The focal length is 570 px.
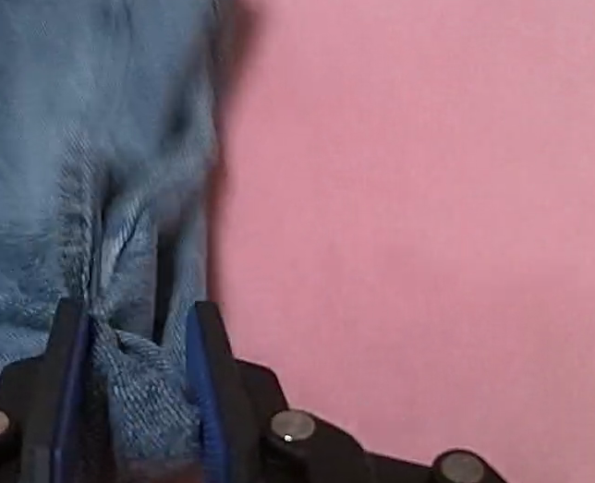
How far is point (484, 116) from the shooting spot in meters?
0.22

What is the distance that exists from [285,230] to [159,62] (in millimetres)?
68

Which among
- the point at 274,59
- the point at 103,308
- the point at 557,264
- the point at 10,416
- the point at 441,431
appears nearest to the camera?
the point at 10,416

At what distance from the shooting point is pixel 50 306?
5.36 inches

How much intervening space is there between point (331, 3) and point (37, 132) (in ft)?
0.48

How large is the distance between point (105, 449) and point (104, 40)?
132 millimetres

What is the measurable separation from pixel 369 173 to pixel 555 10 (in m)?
0.17

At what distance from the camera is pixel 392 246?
0.18 m

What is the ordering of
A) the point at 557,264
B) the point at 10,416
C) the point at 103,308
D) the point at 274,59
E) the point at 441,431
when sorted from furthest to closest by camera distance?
the point at 274,59
the point at 557,264
the point at 441,431
the point at 103,308
the point at 10,416

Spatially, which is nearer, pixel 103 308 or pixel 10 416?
pixel 10 416

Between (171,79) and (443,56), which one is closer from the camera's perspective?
(171,79)

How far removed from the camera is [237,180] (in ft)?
0.62

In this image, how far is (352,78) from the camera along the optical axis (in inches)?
8.60

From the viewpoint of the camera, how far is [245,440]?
81 mm

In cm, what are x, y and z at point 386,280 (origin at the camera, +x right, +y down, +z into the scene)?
(2.9, 1.2, 17.8)

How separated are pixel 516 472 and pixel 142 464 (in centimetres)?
10.9

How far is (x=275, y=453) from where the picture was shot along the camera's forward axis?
8.0 cm

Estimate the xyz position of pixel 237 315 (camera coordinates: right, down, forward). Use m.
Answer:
(-0.017, 0.022, 0.166)

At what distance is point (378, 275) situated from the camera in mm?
178

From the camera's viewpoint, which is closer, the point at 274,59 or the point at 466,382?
the point at 466,382

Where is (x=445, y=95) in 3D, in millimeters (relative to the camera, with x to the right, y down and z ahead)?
(62, -56, 220)

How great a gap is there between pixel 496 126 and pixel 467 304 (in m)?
0.08

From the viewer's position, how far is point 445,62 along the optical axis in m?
0.23
